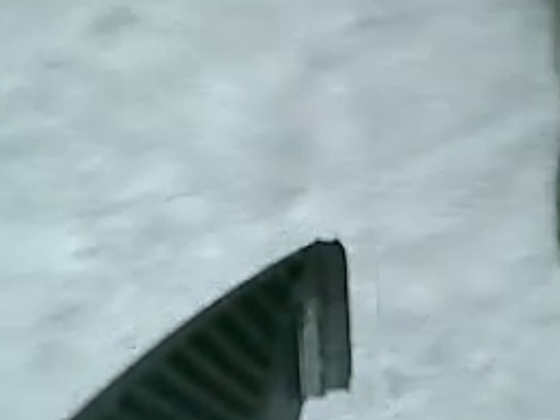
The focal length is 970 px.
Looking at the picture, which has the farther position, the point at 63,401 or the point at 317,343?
the point at 63,401

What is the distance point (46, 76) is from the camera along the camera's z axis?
187mm

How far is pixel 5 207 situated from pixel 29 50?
3.4cm

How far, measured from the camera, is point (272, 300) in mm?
120

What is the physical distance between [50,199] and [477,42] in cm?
8.9

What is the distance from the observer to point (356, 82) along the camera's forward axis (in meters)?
0.183

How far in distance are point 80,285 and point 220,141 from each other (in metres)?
0.045

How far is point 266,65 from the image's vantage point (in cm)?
18.3

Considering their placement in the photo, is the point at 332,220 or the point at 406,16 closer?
the point at 406,16

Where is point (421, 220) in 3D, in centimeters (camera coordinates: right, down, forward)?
(2.8, 0.2, 19.7)

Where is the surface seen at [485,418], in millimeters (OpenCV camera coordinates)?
(46, 47, 221)

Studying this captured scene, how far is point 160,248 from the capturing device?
0.204 metres

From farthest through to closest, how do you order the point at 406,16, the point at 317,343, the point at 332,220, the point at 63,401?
the point at 63,401, the point at 332,220, the point at 406,16, the point at 317,343

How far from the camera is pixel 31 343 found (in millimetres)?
218

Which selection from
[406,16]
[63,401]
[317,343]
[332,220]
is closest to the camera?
[317,343]

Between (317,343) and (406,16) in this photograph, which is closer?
(317,343)

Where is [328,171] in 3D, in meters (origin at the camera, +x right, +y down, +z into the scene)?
(0.009, -0.008, 0.193)

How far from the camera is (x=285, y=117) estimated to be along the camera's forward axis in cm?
18.8

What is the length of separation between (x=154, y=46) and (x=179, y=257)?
4.6 centimetres

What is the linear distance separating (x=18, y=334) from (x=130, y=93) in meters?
0.062

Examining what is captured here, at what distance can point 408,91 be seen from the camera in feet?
0.600

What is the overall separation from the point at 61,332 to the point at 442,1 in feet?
0.350

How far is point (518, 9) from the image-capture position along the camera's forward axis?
0.173 metres
